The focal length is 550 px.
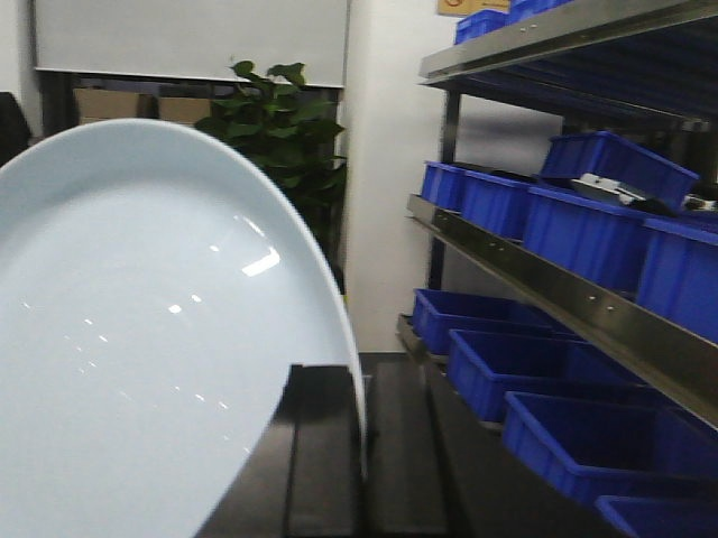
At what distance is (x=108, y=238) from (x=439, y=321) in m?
1.88

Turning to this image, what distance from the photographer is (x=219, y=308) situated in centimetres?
16.8

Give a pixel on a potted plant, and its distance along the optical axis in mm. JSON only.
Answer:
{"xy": [282, 124], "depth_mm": 2390}

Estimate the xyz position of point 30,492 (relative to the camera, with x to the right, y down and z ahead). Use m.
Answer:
(-0.097, 0.072, 0.167)

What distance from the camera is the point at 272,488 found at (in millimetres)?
77

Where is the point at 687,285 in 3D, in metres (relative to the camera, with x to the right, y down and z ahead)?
(0.492, 0.052, 0.843)

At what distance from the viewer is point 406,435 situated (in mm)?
92

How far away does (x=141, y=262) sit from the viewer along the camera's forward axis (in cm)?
17.8

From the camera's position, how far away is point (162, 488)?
0.16 m

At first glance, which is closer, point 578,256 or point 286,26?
point 578,256

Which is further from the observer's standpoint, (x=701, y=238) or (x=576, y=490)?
(x=576, y=490)

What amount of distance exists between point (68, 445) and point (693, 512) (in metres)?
1.29

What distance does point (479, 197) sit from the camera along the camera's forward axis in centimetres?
163.2

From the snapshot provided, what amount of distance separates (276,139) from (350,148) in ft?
1.11

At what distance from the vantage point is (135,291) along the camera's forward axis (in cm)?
17.6

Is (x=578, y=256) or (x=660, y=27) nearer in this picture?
(x=660, y=27)

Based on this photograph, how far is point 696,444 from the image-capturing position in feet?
4.62

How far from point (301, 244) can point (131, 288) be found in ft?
0.20
